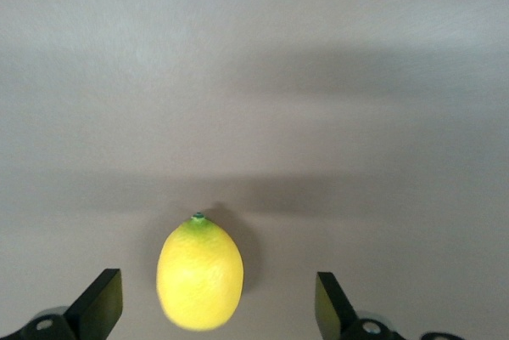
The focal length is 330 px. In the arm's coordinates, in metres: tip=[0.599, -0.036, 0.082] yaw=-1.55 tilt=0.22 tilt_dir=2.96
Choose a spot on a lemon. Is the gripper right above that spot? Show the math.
Lemon: at (199, 274)
Spot straight below the gripper: (225, 248)
Gap right in the image: about -0.014 m
Gap up in the image: about -0.009 m
Image right, in the arm's axes = (cos(yaw), sin(yaw)) = (cos(-1.55), sin(-1.55)) = (0.021, -1.000)
Image up, in the arm's axes = (-sin(yaw), cos(yaw)) = (1.000, 0.021)
Move = gap right * image right + gap up * image up = -0.014 * (0.021, -1.000) + (-0.009) * (1.000, 0.021) = (-0.009, 0.014) m
New position = tip + move = (0.599, -0.036) + (-0.009, 0.014) = (0.590, -0.022) m
Length of the move = sqrt((-0.009)^2 + 0.014^2) = 0.017 m
Lined up (within 0.02 m)? 0.017 < 0.02, so yes
